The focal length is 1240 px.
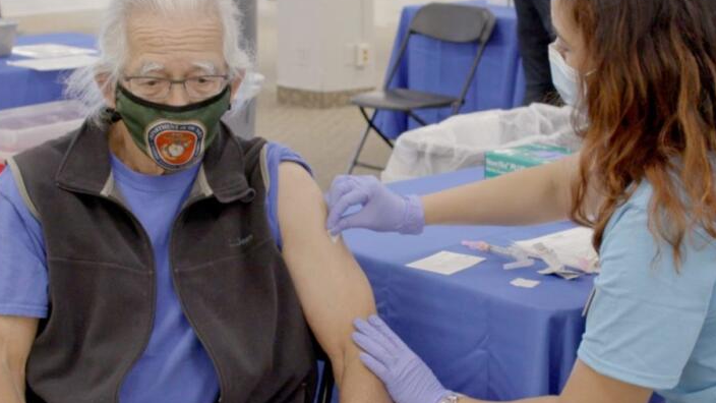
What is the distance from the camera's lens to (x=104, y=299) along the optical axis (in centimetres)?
165

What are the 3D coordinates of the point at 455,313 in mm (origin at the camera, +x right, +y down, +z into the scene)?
(140, 162, 1792)

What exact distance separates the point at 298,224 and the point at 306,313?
0.41ft

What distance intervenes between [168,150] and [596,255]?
0.66 metres

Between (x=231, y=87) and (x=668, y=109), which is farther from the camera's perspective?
(x=231, y=87)

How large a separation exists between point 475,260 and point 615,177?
539 mm

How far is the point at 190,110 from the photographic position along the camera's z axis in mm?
1672

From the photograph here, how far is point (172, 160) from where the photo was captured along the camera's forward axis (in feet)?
5.48

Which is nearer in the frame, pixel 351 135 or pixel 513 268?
pixel 513 268

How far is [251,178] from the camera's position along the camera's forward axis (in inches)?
69.5

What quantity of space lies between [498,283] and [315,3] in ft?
16.3

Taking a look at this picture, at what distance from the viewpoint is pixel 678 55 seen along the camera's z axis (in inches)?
53.2

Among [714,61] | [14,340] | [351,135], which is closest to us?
[714,61]

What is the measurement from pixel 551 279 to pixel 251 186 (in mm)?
458

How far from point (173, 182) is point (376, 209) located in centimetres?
31

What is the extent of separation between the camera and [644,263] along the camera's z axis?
1353 mm

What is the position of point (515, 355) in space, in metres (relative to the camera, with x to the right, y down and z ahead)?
(0.22, 0.21, 1.71)

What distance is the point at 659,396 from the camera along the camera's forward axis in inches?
68.9

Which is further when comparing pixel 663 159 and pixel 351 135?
pixel 351 135

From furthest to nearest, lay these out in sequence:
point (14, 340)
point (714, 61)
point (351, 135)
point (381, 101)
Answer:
1. point (351, 135)
2. point (381, 101)
3. point (14, 340)
4. point (714, 61)

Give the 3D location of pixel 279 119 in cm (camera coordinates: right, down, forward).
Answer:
(-41, -42, 643)

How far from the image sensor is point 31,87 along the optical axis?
4035 millimetres

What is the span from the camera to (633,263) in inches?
53.4
